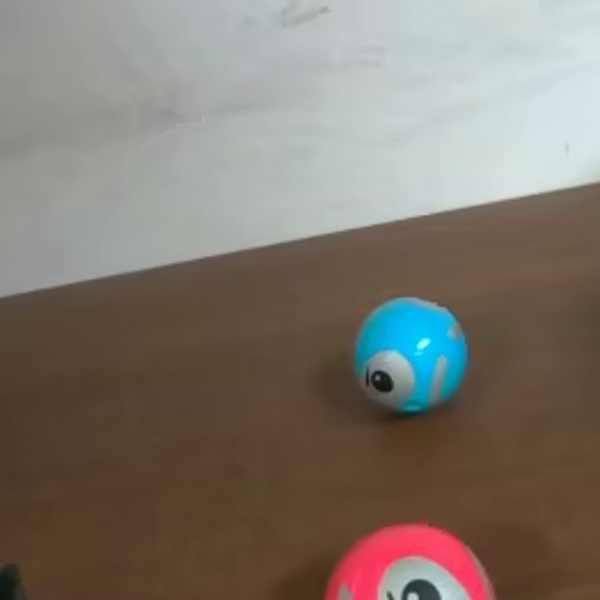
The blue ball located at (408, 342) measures 58 millimeters across.
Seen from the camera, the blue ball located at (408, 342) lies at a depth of 369 millimeters.
